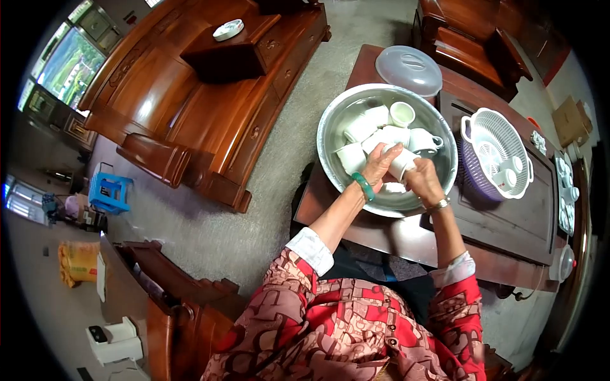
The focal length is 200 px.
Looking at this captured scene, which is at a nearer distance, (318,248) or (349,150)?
(318,248)

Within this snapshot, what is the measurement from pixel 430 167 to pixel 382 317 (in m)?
0.266

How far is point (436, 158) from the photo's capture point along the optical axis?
1.363 ft

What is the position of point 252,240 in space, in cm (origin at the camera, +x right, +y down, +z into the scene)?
(-30.4, 28.3, 105.2)

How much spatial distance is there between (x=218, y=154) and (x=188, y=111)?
0.482 metres

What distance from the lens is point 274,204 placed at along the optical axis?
108.2cm

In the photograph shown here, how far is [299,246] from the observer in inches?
12.27

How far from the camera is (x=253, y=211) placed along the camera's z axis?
43.20 inches

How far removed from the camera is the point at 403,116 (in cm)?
44.6

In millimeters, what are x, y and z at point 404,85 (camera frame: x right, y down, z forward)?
(329, -349, 523)

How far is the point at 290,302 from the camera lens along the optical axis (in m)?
0.227

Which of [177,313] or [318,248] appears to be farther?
[177,313]

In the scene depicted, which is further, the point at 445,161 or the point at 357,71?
the point at 357,71

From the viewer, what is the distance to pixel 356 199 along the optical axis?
0.352 meters

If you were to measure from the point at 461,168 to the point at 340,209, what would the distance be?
16.26 inches

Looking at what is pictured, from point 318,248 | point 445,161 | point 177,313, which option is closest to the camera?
point 318,248

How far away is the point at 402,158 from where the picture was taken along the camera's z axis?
1.097ft

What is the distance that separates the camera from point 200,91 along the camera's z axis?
94.9 cm

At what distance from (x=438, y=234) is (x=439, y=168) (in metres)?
0.201

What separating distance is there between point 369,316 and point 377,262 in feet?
2.239

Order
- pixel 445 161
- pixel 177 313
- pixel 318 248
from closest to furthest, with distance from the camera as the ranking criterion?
1. pixel 318 248
2. pixel 445 161
3. pixel 177 313

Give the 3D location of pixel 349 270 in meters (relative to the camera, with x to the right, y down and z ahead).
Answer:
(0.119, 0.220, 0.499)

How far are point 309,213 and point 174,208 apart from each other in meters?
1.193
